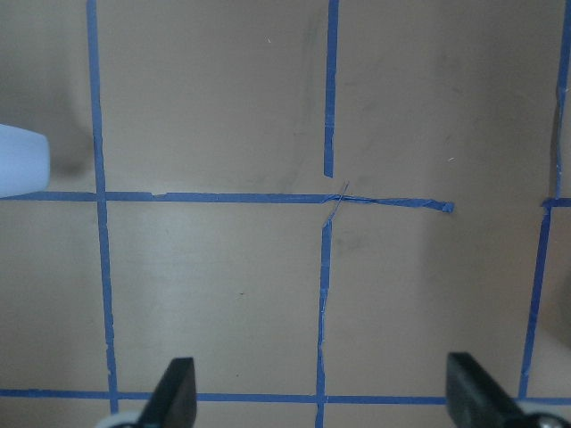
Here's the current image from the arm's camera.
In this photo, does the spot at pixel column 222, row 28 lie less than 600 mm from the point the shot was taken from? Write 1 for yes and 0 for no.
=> 1
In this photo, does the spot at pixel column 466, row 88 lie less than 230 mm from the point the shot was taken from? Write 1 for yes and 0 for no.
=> 0
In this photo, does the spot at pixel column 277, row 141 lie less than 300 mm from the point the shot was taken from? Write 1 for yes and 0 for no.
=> 0
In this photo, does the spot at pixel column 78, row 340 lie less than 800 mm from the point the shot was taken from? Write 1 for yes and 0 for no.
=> 1
